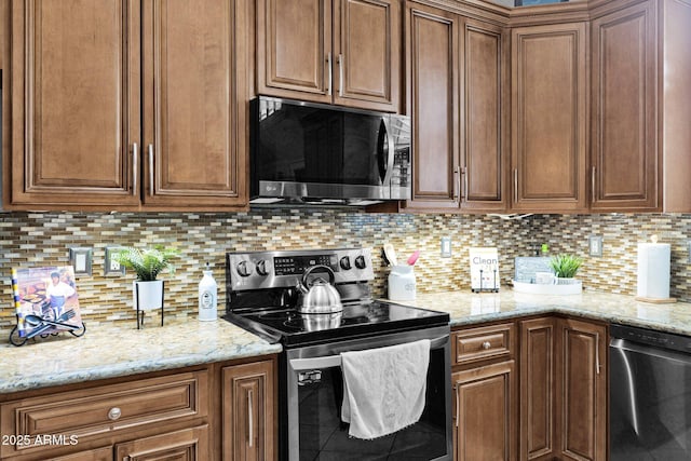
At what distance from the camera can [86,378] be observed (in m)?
1.41

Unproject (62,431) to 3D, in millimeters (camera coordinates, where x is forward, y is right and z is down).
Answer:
(1409, -793, 562)

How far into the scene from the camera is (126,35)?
1796 millimetres

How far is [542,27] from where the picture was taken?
271cm

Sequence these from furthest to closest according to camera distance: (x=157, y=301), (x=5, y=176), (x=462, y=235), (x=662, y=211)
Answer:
1. (x=462, y=235)
2. (x=662, y=211)
3. (x=157, y=301)
4. (x=5, y=176)

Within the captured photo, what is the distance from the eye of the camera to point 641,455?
2.10 m

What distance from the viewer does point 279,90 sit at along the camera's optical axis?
210cm

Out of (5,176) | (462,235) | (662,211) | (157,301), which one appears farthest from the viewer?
(462,235)

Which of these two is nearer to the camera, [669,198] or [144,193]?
[144,193]

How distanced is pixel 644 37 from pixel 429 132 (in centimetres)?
111

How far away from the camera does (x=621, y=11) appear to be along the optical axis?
8.20 feet

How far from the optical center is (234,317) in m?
2.15

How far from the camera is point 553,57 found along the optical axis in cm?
269

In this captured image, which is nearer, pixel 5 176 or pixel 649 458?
pixel 5 176

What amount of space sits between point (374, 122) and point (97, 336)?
55.8 inches

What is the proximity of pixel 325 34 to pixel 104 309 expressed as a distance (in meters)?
1.49

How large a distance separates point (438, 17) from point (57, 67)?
174 centimetres

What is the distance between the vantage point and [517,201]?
2740 mm

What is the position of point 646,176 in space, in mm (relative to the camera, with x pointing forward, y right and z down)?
(2385, 1425, -256)

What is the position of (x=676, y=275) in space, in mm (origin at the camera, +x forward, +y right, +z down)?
(2602, 1710, 234)

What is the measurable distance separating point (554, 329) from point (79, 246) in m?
2.17

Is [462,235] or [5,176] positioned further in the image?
[462,235]

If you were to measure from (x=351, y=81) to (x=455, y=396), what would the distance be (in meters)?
1.47
